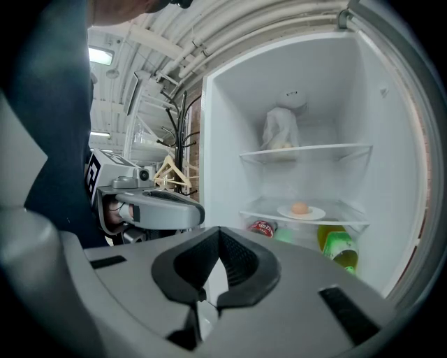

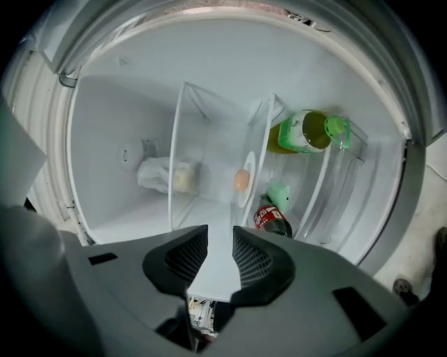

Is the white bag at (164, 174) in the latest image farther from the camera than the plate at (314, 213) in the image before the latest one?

Yes.

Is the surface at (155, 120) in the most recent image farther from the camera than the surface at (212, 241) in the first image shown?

Yes.

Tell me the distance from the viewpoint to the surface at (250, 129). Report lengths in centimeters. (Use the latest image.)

44.8

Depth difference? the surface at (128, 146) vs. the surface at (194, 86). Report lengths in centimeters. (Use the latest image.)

7.6

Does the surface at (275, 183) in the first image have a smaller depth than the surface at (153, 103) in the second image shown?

No.

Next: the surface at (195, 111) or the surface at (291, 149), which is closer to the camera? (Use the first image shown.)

surface at (291, 149)

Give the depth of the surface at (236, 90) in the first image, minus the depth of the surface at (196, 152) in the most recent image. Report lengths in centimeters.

-21.2

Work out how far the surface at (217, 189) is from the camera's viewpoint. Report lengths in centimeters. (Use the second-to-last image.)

28.0

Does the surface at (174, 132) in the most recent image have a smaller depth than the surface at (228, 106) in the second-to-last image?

Yes.

